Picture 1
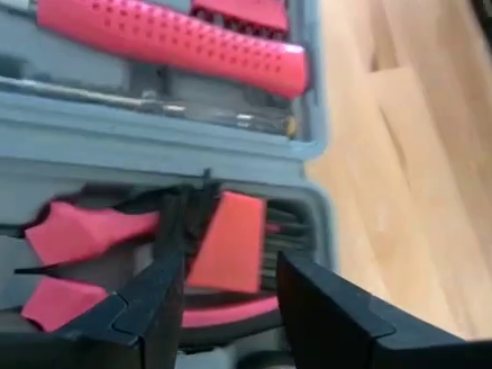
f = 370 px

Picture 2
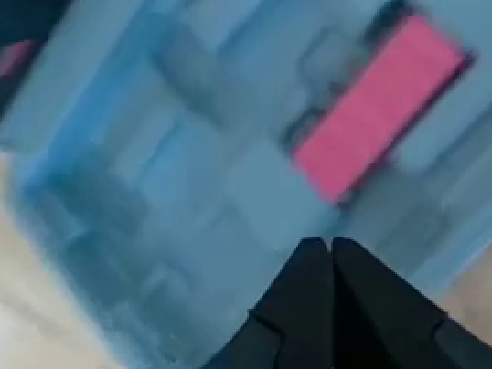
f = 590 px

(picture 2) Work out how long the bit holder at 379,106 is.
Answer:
0.052 m.
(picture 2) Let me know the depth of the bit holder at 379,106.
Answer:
0.155 m.
